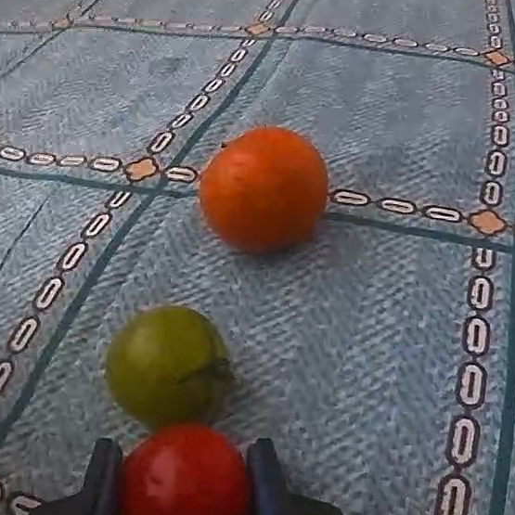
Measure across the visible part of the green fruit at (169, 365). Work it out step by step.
True size ≈ 2.9 cm
Edge pixels: (105, 374), (228, 358)
Size in pixels = √((228 - 105)² + (374 - 358)²) = 124 px
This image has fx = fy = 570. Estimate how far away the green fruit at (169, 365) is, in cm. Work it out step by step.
Depth = focal length × true size / size in pixels = 570 × 2.9 / 124 = 13.3 cm
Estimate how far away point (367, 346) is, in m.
0.146
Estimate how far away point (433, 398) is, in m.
0.133
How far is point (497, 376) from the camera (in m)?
0.132
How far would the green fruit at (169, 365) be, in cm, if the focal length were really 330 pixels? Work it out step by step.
Depth = focal length × true size / size in pixels = 330 × 2.9 / 124 = 7.7 cm
